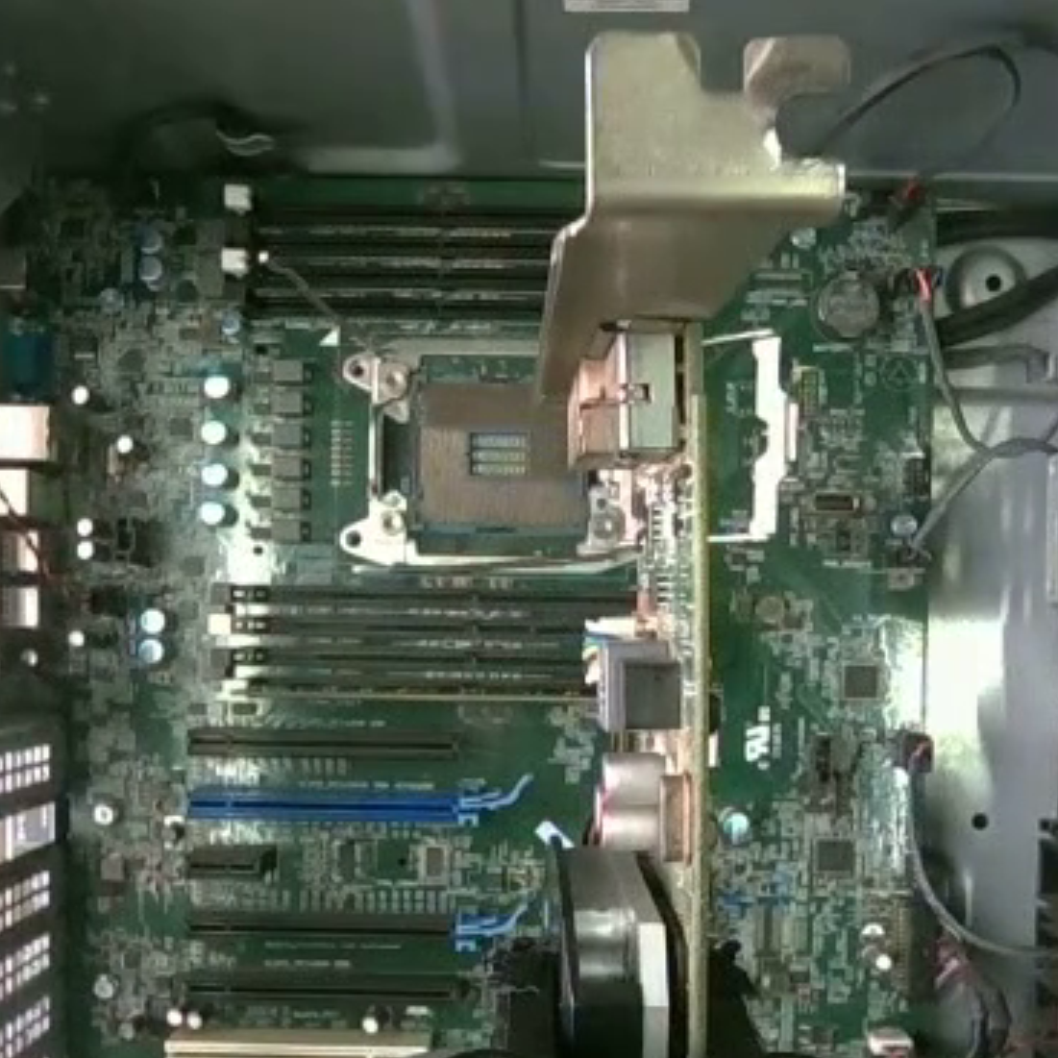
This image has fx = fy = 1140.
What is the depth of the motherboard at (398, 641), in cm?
38.0
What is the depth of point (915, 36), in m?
0.282
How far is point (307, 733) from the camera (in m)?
0.373
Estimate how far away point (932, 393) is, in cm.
37.8
